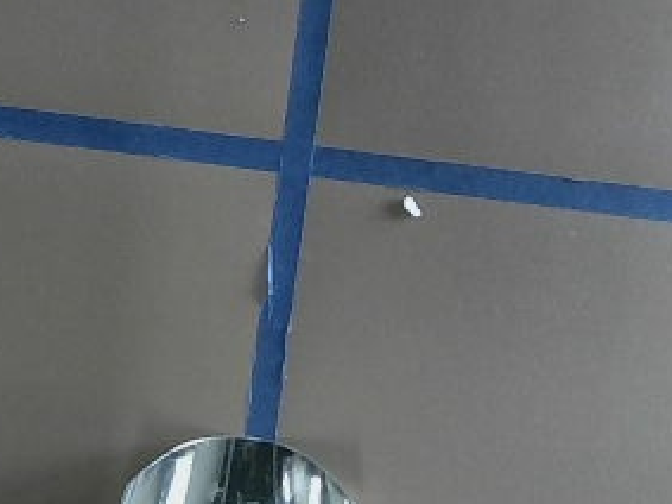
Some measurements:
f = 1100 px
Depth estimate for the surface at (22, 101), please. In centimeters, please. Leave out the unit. 34.4
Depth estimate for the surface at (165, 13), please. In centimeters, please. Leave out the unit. 34.7
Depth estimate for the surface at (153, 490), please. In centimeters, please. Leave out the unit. 32.9
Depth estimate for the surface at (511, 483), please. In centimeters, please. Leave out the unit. 35.0
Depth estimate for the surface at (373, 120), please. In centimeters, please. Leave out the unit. 35.0
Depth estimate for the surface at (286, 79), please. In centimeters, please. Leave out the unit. 34.8
